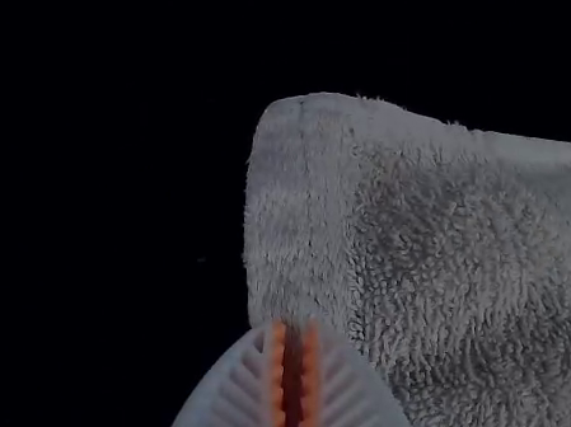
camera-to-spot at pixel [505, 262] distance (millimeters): 162
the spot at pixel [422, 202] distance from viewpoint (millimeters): 164
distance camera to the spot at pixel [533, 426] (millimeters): 150
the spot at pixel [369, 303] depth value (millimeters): 155
